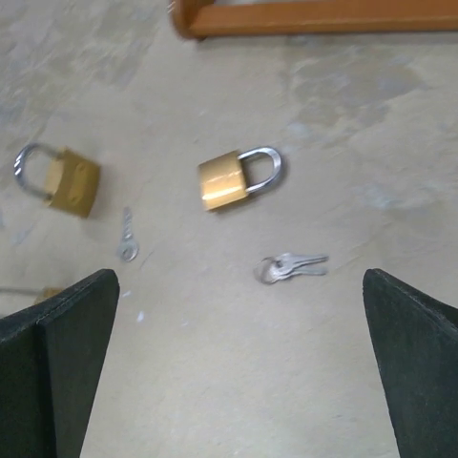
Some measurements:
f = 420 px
Q1. Robot, how far forward along the tool axis is the silver key near (128, 247) from your fingertips in centimetres? A rough figure will do. Answer in JSON.
A1. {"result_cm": 11}

Q2. how far the padlock near (223, 186) from gripper fingers
Answer in centimetres. A rough figure will do. Answer in JSON.
A2. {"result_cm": 14}

Q3. Looking at the image, how far left or right of the fingertips is the silver key near (128, 247) in centimetres? A rough figure will do. Answer in JSON. Use signs: + is left.
A3. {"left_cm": 9}

